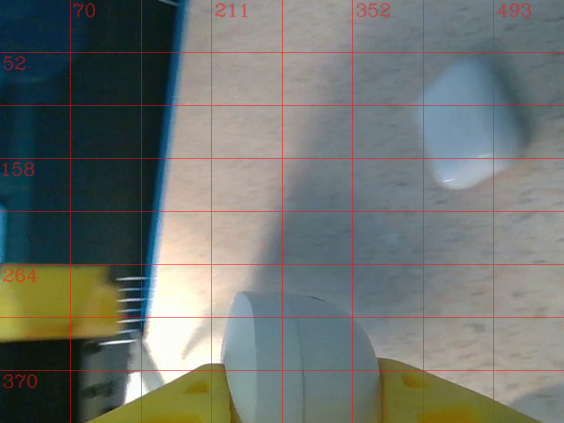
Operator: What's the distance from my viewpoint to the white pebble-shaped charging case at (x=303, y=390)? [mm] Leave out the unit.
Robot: 70
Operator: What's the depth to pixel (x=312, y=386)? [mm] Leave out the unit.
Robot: 70
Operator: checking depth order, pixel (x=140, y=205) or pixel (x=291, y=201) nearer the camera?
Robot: pixel (x=291, y=201)
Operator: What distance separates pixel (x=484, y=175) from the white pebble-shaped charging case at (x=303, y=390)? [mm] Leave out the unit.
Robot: 164
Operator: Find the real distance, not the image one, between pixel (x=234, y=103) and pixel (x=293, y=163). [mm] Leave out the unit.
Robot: 141
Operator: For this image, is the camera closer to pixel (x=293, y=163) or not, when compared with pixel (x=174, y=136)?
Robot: Yes.
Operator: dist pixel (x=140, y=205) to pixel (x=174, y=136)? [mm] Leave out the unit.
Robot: 147
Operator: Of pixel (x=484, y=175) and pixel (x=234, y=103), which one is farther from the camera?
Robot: pixel (x=234, y=103)
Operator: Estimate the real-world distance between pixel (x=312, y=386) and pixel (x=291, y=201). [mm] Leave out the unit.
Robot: 291
